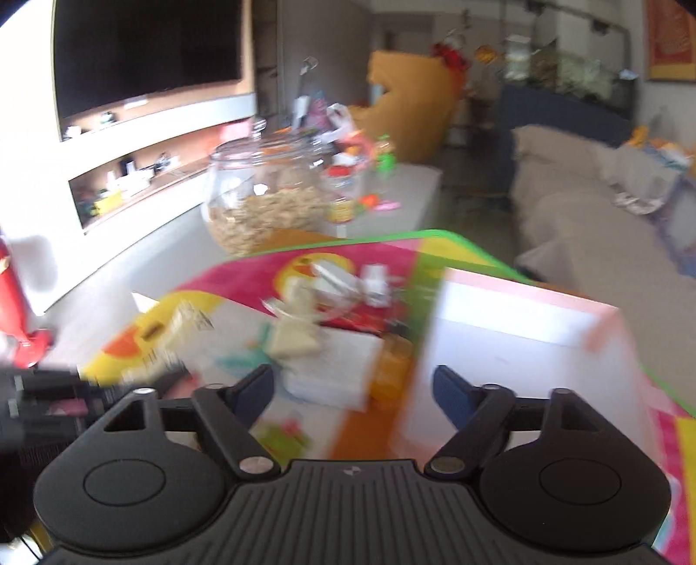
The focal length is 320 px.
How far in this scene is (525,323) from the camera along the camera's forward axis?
31.1 centimetres

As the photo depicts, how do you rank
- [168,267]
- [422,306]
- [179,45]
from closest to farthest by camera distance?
[422,306] < [168,267] < [179,45]

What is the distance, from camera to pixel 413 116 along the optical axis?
1.723 metres

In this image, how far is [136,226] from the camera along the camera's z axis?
1686mm

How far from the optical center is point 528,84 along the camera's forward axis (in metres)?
1.595

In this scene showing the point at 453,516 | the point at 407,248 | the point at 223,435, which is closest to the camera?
the point at 453,516

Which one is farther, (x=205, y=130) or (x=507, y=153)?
(x=205, y=130)

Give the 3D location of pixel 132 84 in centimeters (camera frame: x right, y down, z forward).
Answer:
(-136.8, -130.3, 135.2)

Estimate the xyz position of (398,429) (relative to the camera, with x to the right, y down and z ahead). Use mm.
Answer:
(37, 110, 245)

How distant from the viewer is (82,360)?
95.1 cm

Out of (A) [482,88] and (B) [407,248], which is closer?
(B) [407,248]

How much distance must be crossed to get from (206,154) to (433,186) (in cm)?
206.3

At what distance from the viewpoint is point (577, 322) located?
0.286m

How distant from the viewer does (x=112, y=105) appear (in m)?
1.327

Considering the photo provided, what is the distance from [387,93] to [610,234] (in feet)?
4.845

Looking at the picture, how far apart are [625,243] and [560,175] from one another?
758 millimetres

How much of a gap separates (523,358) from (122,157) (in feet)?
7.816

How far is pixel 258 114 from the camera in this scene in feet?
8.237

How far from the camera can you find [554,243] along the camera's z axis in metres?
0.810

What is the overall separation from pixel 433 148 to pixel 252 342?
2.143 metres

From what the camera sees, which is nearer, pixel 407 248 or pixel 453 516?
pixel 453 516

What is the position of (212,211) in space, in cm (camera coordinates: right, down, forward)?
(-29.6, -17.2, 62.9)

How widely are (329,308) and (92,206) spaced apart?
6.378ft
